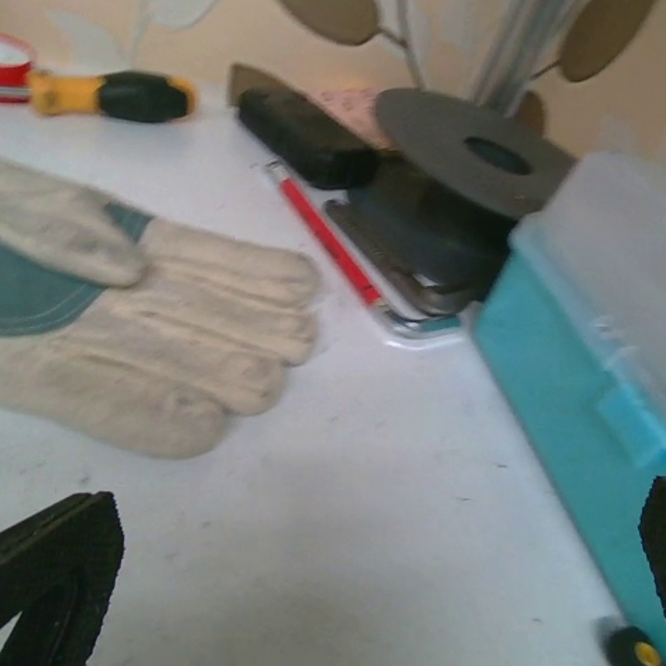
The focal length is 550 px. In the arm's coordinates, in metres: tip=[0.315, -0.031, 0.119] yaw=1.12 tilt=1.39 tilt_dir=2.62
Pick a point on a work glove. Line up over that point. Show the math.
Work glove: at (93, 314)
Where the gripper would land: below the picture
Offset right in the picture ~ -0.092 m
Offset up in the picture ~ 0.122 m
Picture right, in the arm's axes = (cos(yaw), sin(yaw)) = (cos(1.12), sin(1.12)) = (0.436, 0.900)
Picture up, in the arm's axes = (-sin(yaw), cos(yaw)) = (-0.900, 0.436)
Move = offset right * picture right + offset up * picture up = -0.092 * (0.436, 0.900) + 0.122 * (-0.900, 0.436) = (-0.150, -0.030) m
New position = tip + move = (0.315, -0.031) + (-0.150, -0.030) = (0.165, -0.061) m
Distance to move = sqrt((-0.150)**2 + (-0.030)**2) = 0.153 m
Lined up before moving (within 0.02 m)? 0.153 >= 0.02, so no
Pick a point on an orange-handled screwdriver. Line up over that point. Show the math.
Orange-handled screwdriver: at (131, 95)
Where the gripper would land: below the picture
Offset right in the picture ~ -0.152 m
Offset up in the picture ~ 0.332 m
Picture right, in the arm's axes = (cos(yaw), sin(yaw)) = (cos(1.12), sin(1.12)) = (0.436, 0.900)
Picture up, in the arm's axes = (-sin(yaw), cos(yaw)) = (-0.900, 0.436)
Move = offset right * picture right + offset up * picture up = -0.152 * (0.436, 0.900) + 0.332 * (-0.900, 0.436) = (-0.365, 0.008) m
New position = tip + move = (0.315, -0.031) + (-0.365, 0.008) = (-0.050, -0.023) m
Distance to move = sqrt((-0.365)**2 + 0.008**2) = 0.365 m
Lined up before moving (within 0.02 m)? 0.365 >= 0.02, so no
